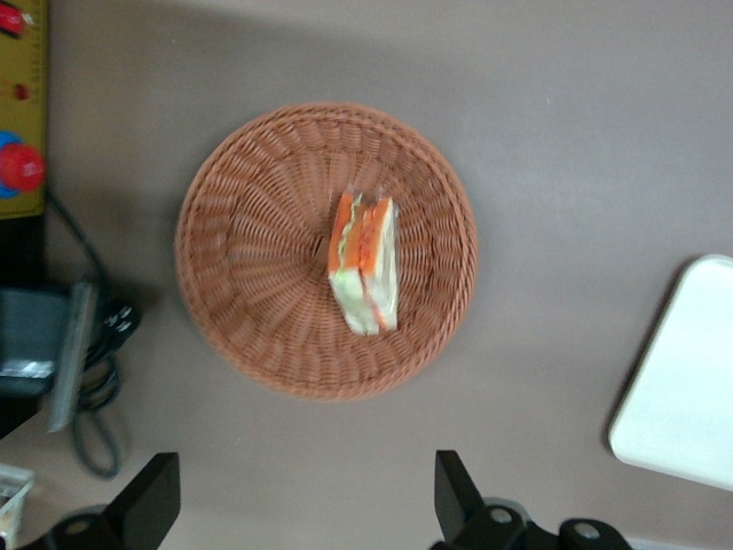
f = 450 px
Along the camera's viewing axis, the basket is 46.7 centimeters out.
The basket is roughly 28.9 centimeters across.
